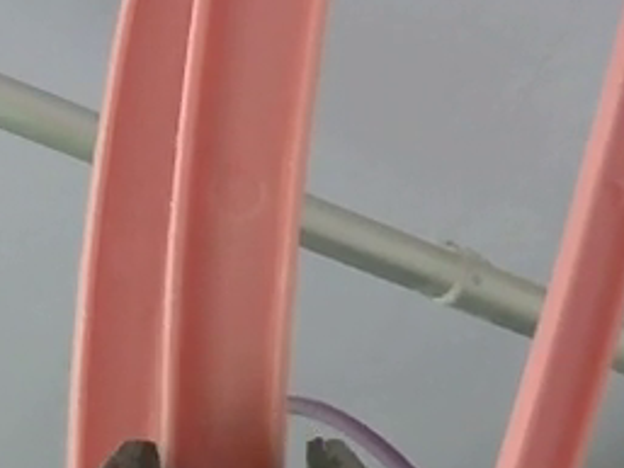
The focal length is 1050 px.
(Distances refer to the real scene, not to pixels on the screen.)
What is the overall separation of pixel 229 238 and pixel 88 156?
293mm

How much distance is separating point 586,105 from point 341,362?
0.209m

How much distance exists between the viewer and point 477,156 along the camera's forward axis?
60.7 centimetres

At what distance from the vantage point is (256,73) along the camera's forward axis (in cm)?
12.3

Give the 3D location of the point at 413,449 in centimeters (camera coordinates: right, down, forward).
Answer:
(6.7, 14.4, 69.4)

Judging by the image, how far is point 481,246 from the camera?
0.633 meters

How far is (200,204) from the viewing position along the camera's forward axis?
123 mm

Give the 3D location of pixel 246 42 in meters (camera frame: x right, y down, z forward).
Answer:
(-0.008, -0.022, 0.123)

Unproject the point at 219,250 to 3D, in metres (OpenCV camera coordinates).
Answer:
(-0.011, 0.002, 0.123)

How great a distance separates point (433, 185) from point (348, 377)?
137 mm

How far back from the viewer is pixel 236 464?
123mm

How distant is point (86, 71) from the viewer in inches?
21.97

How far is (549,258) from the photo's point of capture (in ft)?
2.102

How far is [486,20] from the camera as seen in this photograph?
22.60 inches

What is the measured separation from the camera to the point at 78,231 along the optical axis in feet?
1.960

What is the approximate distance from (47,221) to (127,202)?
43.0 cm
